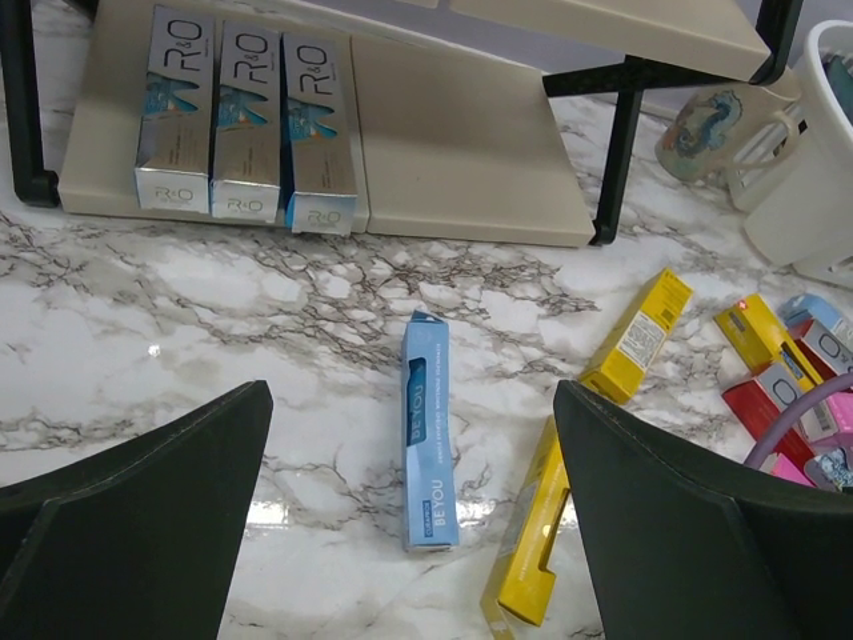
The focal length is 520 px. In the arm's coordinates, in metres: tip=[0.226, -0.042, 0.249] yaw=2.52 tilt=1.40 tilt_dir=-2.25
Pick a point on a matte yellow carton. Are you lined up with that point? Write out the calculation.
Matte yellow carton: pixel (615, 374)
Going straight down, the gripper lands at: (314, 524)
Gap right in the picture ≈ 0.233 m
Gap up in the picture ≈ 0.124 m
Picture right, in the arm's axes = (cos(yaw), sin(yaw)) = (cos(2.52), sin(2.52)) = (-0.813, 0.582)
Picture up, in the arm's axes = (-sin(yaw), cos(yaw)) = (-0.582, -0.813)
Move = gap right × picture right + gap up × picture up = 0.233 × (-0.813, 0.582) + 0.124 × (-0.582, -0.813) = (-0.262, 0.035) m
New position = tip + move = (0.226, -0.042) + (-0.262, 0.035) = (-0.036, -0.007) m
Length of the move = √((-0.262)² + 0.035²) = 0.264 m
Lined up (within 0.02 m)? 0.264 ≥ 0.02, so no
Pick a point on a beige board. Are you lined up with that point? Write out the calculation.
Beige board: pixel (467, 160)
Going straight down, the gripper lands at: (314, 524)
Gap right in the picture ≈ 0.109 m
Gap up in the picture ≈ 0.339 m
Picture right, in the arm's axes = (cos(yaw), sin(yaw)) = (cos(2.52), sin(2.52)) = (-0.813, 0.582)
Picture up, in the arm's axes = (-sin(yaw), cos(yaw)) = (-0.582, -0.813)
Move = gap right × picture right + gap up × picture up = 0.109 × (-0.813, 0.582) + 0.339 × (-0.582, -0.813) = (-0.286, -0.212) m
New position = tip + move = (0.226, -0.042) + (-0.286, -0.212) = (-0.060, -0.254) m
Length of the move = √((-0.286)² + (-0.212)²) = 0.356 m
Lined up (within 0.02 m)? 0.356 ≥ 0.02, so no
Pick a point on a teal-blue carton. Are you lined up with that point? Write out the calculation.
Teal-blue carton: pixel (428, 460)
Going straight down, the gripper lands at: (314, 524)
Gap right in the picture ≈ 0.066 m
Gap up in the picture ≈ 0.038 m
Picture right, in the arm's axes = (cos(yaw), sin(yaw)) = (cos(2.52), sin(2.52)) = (-0.813, 0.582)
Picture up, in the arm's axes = (-sin(yaw), cos(yaw)) = (-0.582, -0.813)
Move = gap right × picture right + gap up × picture up = 0.066 × (-0.813, 0.582) + 0.038 × (-0.582, -0.813) = (-0.076, 0.008) m
New position = tip + move = (0.226, -0.042) + (-0.076, 0.008) = (0.150, -0.034) m
Length of the move = √((-0.076)² + 0.008²) = 0.076 m
Lined up (within 0.02 m)? 0.076 ≥ 0.02, so no
